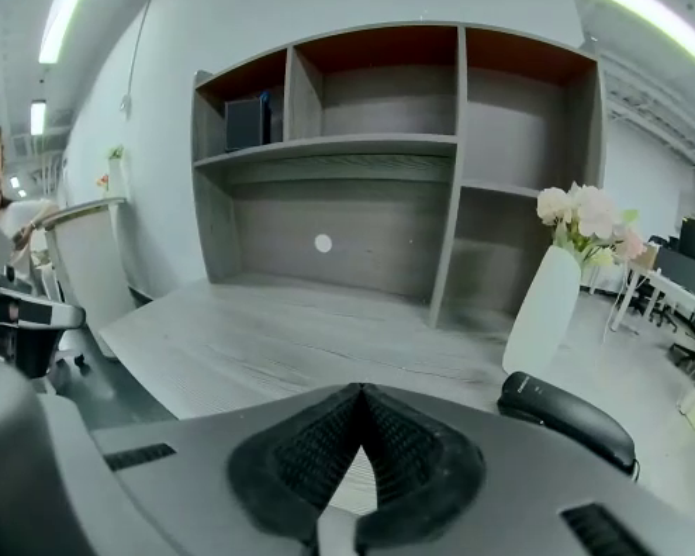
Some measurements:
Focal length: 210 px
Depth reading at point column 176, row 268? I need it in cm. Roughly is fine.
87
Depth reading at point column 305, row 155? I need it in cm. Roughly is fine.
45
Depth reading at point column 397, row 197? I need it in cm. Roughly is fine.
45
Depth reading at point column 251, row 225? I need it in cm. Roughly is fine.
63
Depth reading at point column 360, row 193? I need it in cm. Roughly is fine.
48
